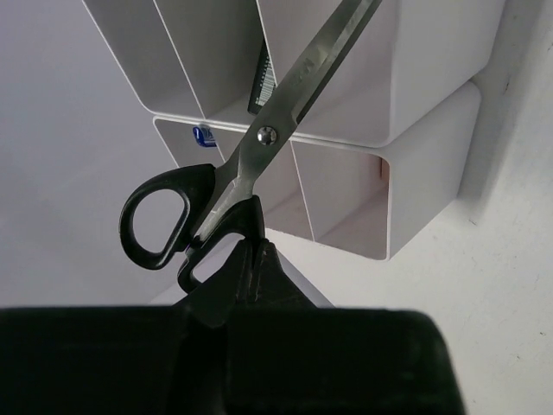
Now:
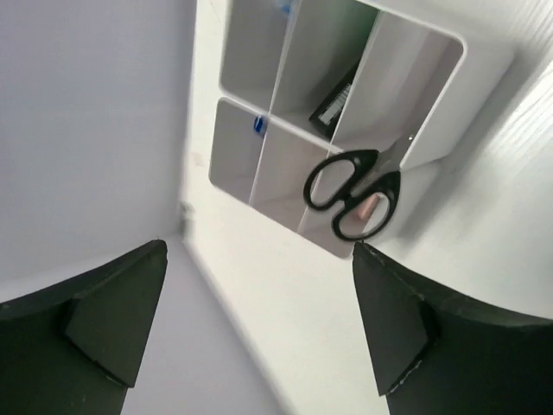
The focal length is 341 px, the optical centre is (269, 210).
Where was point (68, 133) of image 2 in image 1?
[102, 182]
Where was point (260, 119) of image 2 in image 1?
[199, 129]
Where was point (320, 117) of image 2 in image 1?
[258, 100]
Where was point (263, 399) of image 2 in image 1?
hidden
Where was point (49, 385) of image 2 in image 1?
on the gripper
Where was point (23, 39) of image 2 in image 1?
[21, 118]
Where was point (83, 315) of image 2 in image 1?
on the gripper
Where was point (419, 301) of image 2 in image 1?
on the gripper
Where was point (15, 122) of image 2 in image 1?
[54, 193]
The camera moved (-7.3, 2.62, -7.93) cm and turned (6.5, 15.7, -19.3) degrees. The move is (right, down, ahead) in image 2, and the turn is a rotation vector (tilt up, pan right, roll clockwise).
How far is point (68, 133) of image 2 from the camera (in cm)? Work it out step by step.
Match in image 1: (102, 182)
Lens distortion: small
Corrected for the turn = (102, 182) rotated by (-6.5, -15.7, 19.3) degrees = (-13, 138)
Shift in x = -13 - 68 = -81 px
Pixels from centre = -13 - 269 = -282 px
Depth = (focal length * move right - pixels from centre * move ahead) / shift = (341 * (-7.3) - (-282) * (-7.93)) / (-81) = (-2489.3 - 2236.26) / (-81) = -4725.56 / (-81) = 58.3 cm
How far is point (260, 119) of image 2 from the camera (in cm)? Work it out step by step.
Match in image 1: (199, 129)
Lens distortion: small
Corrected for the turn = (199, 129) rotated by (-6.5, -15.7, 19.3) degrees = (126, 127)
Shift in x = 126 - 260 = -134 px
Pixels from centre = 126 - 269 = -143 px
Depth = (focal length * move right - pixels from centre * move ahead) / shift = (341 * (-7.3) - (-143) * (-7.93)) / (-134) = (-2489.3 - 1133.99) / (-134) = -3623.29 / (-134) = 27.0 cm
